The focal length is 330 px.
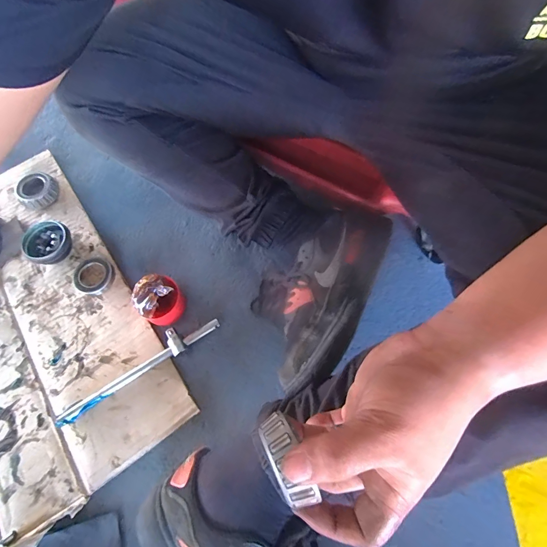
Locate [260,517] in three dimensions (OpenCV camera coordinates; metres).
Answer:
(-0.014, 0.226, 0.322)

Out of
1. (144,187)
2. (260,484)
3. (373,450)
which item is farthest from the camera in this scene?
(144,187)

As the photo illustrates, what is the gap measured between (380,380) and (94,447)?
15.96 inches

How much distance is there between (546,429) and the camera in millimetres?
266

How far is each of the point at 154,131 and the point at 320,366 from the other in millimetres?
349

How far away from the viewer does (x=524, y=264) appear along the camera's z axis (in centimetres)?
24.0

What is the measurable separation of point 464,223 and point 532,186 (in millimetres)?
60

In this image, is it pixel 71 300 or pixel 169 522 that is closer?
pixel 169 522

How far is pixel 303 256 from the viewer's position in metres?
0.45

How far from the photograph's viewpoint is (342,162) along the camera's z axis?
1.727 feet

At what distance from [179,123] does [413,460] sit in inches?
16.78

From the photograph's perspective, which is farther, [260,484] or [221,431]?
[221,431]

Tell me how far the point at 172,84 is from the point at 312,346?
0.36m

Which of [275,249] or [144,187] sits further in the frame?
[144,187]

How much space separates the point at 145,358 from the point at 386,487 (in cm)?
36.5

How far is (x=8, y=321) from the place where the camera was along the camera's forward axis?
1.581 ft

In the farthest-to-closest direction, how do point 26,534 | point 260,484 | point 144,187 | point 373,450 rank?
1. point 144,187
2. point 26,534
3. point 260,484
4. point 373,450

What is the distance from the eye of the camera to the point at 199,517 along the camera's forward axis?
1.078 ft

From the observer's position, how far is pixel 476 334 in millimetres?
215

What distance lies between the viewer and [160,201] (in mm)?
567

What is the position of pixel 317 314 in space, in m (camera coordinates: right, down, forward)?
(0.052, 0.049, 0.417)

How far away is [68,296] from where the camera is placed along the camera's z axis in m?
0.50

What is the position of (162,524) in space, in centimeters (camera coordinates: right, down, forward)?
(-11.5, 25.5, 34.5)
